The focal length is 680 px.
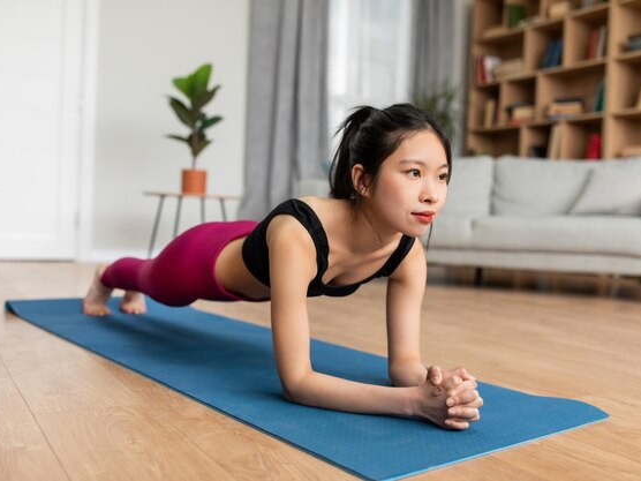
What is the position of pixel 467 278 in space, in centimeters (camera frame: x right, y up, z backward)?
(92, -24, -426)

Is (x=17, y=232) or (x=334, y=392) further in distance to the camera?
(x=17, y=232)

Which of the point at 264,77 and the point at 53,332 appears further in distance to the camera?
the point at 264,77

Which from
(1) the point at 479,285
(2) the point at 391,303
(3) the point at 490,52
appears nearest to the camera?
(2) the point at 391,303

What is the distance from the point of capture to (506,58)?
19.9 ft

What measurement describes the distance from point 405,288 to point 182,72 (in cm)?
379

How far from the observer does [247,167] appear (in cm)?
501

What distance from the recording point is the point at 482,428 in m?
1.06

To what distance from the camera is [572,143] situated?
17.4ft

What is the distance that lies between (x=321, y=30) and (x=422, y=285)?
4197 millimetres

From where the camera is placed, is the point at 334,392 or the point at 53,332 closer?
the point at 334,392

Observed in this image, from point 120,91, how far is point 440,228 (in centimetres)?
235

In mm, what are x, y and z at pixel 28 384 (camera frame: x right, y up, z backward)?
(-539, -266, -1239)

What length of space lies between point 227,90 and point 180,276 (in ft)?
11.8

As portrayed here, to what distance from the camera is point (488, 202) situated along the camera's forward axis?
413cm

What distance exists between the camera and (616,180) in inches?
143

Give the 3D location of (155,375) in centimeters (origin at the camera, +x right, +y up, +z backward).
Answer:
(-32, -26, -132)

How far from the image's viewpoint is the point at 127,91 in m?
4.52

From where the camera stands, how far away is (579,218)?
10.9ft

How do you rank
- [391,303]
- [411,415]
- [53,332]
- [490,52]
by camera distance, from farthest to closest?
[490,52]
[53,332]
[391,303]
[411,415]

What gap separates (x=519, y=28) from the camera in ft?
18.1

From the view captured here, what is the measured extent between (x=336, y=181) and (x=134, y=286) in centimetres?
80

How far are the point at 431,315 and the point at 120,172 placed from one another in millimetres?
2786
